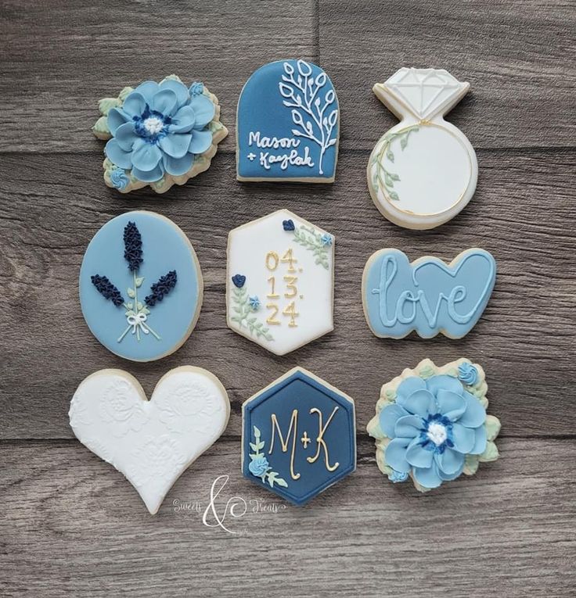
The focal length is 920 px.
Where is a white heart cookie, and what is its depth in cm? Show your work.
Pixel: (150, 424)
Opposite edges: (72, 428), (227, 420)
Size in pixels = sqrt((227 - 72)^2 + (428 - 420)^2) = 155 px
Actual size: about 9.1 cm
Distance from the camera = focal length * actual size / size in pixels = 920 * 9.1 / 155 = 54.0 cm
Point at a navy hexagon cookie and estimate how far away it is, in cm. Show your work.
Pixel: (298, 436)
Opposite edges: (287, 499), (309, 372)
Size in pixels = sqrt((309 - 287)^2 + (499 - 372)^2) = 129 px
Actual size: about 7.6 cm
Distance from the camera = focal length * actual size / size in pixels = 920 * 7.6 / 129 = 54.2 cm
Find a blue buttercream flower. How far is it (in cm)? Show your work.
Pixel: (433, 429)
Opposite edges: (415, 480), (451, 376)
Size in pixels = sqrt((451 - 415)^2 + (480 - 376)^2) = 110 px
Actual size: about 6.4 cm
Distance from the camera = focal length * actual size / size in pixels = 920 * 6.4 / 110 = 53.5 cm
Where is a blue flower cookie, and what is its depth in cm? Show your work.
Pixel: (141, 286)
Opposite edges: (136, 211), (144, 359)
Size in pixels = sqrt((144 - 136)^2 + (359 - 211)^2) = 148 px
Actual size: about 8.8 cm
Distance from the camera = focal length * actual size / size in pixels = 920 * 8.8 / 148 = 54.7 cm
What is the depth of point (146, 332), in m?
0.544
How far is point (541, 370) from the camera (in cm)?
55.1
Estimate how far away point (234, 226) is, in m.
0.556
